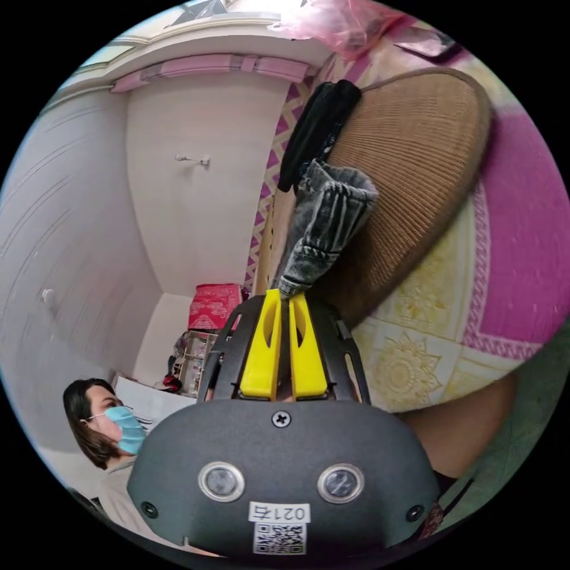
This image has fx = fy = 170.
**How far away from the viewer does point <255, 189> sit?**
Around 2.82 metres

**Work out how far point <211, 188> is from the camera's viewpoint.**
Around 2.70 metres

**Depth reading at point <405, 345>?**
Around 0.28 metres

